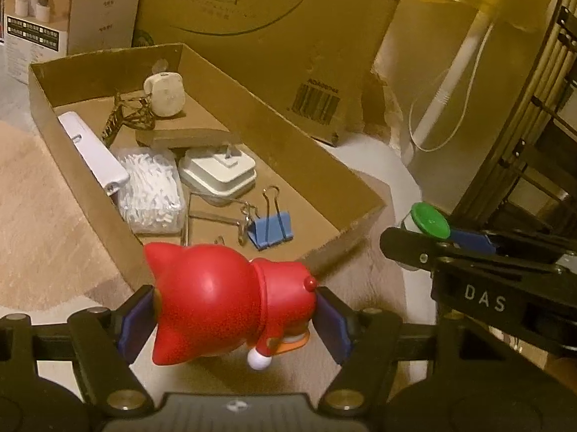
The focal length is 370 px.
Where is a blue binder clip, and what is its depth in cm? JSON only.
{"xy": [271, 226], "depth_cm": 33.1}
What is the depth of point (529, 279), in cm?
11.7
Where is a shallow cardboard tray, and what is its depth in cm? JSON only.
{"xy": [196, 59], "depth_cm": 45.5}
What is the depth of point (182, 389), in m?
0.224
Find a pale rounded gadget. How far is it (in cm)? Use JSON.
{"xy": [165, 95], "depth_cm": 41.6}
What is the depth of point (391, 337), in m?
0.082
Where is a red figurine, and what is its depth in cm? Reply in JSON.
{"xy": [221, 303], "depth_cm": 12.0}
